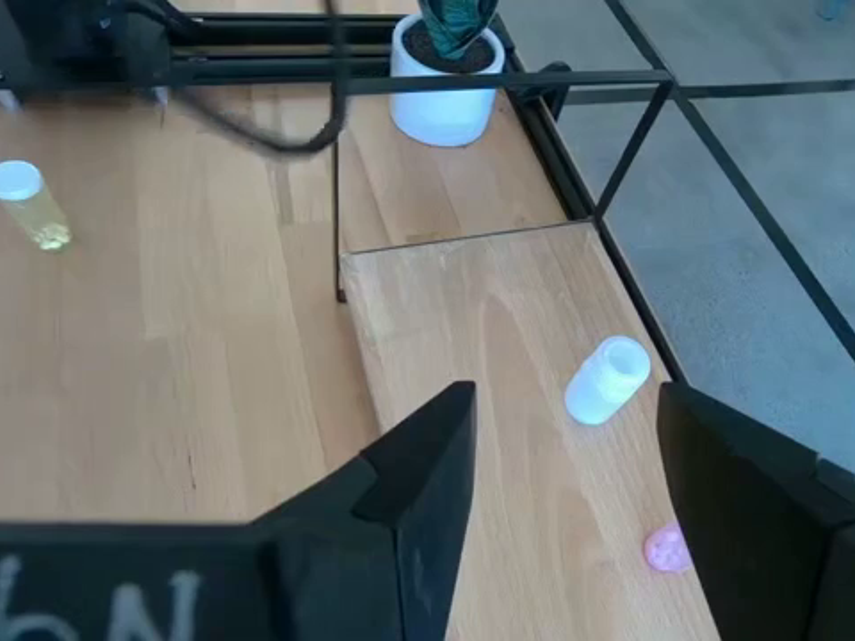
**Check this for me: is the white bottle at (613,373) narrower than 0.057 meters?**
Yes

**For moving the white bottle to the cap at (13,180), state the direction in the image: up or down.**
up

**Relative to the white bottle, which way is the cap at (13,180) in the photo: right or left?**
left

